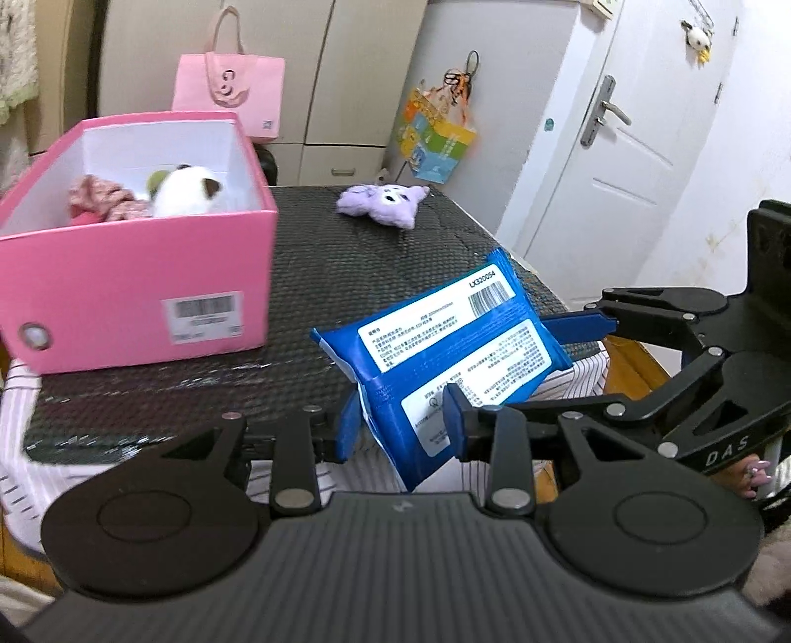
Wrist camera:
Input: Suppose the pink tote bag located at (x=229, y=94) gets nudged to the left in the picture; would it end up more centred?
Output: no
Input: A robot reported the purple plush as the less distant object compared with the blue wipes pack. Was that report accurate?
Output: no
